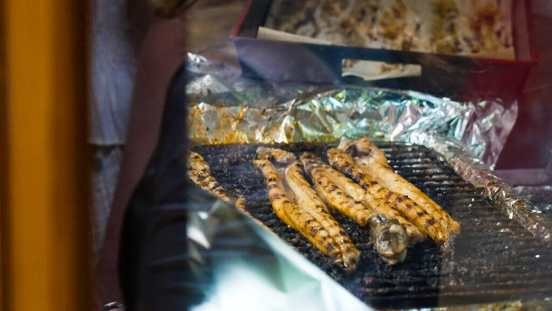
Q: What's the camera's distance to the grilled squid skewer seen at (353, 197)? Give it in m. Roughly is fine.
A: about 0.74 metres
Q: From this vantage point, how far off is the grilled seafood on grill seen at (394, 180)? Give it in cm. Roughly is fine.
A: about 76 centimetres
